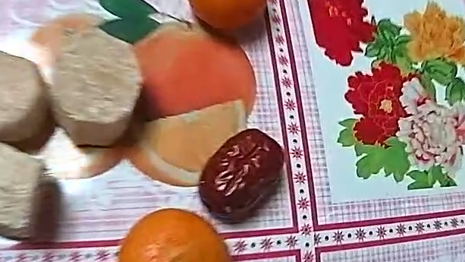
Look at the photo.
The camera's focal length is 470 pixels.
- What gripper opening do I need for the pale root slice near (96, 74), in cm?
- 2.8 centimeters
